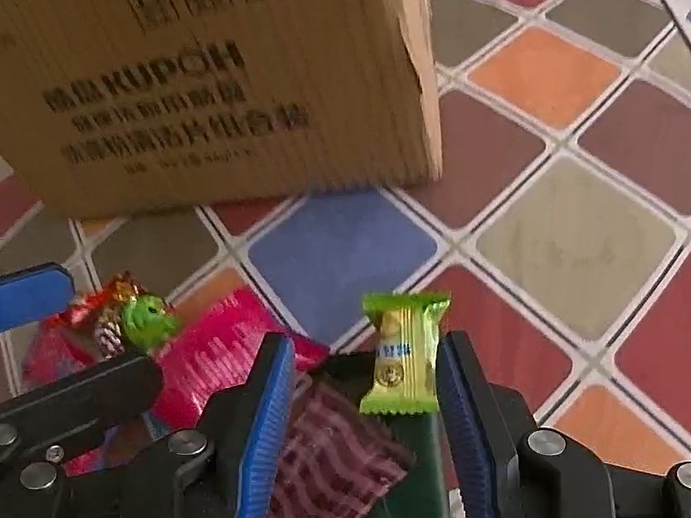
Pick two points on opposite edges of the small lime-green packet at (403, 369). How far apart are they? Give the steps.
Real size ≈ 4.1 cm
Opposite edges: (402, 415), (406, 293)
Size in pixels = sqrt((406 - 402)^2 + (415 - 293)^2) = 122 px
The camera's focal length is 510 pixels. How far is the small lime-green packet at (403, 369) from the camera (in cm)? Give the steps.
Distance = focal length * real size / size in pixels = 510 * 4.1 / 122 = 17.1 cm
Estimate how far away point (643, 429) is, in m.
0.149
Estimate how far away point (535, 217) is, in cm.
21.1
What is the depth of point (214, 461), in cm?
7.6
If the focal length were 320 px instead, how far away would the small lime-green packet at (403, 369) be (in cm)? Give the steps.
Distance = focal length * real size / size in pixels = 320 * 4.1 / 122 = 10.8 cm
